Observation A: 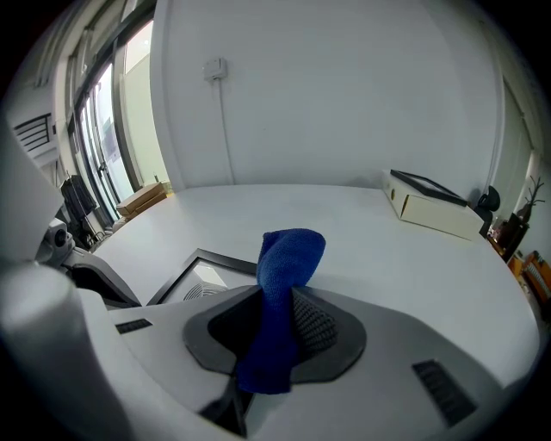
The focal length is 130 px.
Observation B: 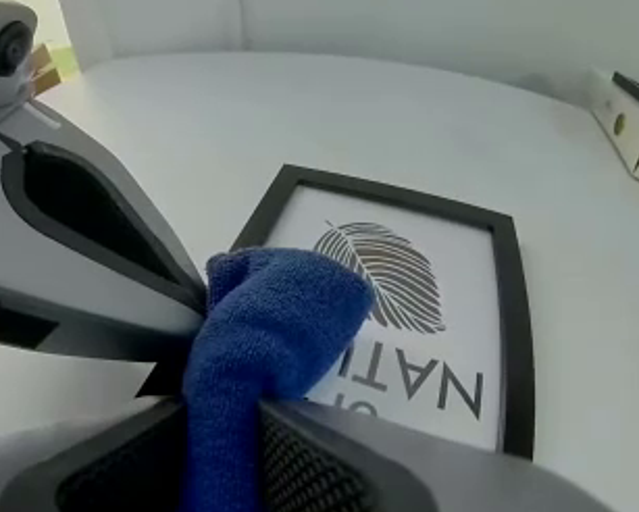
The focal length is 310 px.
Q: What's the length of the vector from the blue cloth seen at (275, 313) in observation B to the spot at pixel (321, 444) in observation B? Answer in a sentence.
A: Measured point to point, the blue cloth seen at (275, 313) in observation B and the spot at pixel (321, 444) in observation B are 0.049 metres apart.
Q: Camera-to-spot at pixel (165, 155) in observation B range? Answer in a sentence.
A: The camera is separated from the spot at pixel (165, 155) in observation B by 0.230 metres.
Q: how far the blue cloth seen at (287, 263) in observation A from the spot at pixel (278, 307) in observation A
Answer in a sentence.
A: The Euclidean distance from the blue cloth seen at (287, 263) in observation A to the spot at pixel (278, 307) in observation A measures 0.036 metres.
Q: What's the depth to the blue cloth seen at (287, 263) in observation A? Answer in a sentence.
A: The camera's distance to the blue cloth seen at (287, 263) in observation A comes out to 0.107 metres.
